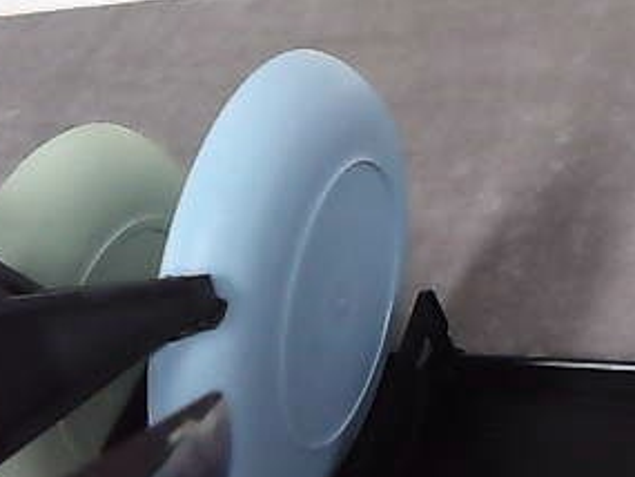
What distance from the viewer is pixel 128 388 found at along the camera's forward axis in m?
0.52

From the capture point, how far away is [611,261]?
21.33 inches

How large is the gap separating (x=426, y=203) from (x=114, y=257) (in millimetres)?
227

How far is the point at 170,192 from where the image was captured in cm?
51.0

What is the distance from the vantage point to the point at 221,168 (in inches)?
13.88

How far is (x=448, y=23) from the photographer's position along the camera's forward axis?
76.4 cm

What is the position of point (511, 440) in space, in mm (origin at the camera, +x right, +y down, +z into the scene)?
(94, 100, 487)

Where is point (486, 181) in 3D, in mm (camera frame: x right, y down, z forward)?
(106, -36, 627)

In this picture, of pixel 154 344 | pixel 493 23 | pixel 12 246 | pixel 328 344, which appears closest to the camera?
pixel 154 344

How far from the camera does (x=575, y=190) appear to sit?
1.933ft

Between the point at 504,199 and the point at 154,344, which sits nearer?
the point at 154,344

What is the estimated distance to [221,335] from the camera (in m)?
0.34

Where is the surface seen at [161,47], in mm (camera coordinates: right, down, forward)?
(-134, -167, 910)

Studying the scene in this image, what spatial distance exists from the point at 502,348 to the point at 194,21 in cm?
50.6

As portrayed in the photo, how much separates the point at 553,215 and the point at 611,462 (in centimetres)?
17.5

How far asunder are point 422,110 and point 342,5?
0.18 meters

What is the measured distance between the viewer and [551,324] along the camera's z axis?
0.53 meters

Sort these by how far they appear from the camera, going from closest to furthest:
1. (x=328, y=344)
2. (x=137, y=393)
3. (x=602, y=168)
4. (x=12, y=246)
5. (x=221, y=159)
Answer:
(x=221, y=159) → (x=328, y=344) → (x=12, y=246) → (x=137, y=393) → (x=602, y=168)

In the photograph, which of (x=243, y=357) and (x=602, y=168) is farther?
(x=602, y=168)

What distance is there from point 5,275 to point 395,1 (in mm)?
540

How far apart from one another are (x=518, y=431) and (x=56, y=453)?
211 millimetres

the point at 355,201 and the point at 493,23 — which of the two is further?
the point at 493,23

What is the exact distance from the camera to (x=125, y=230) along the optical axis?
47.9 centimetres
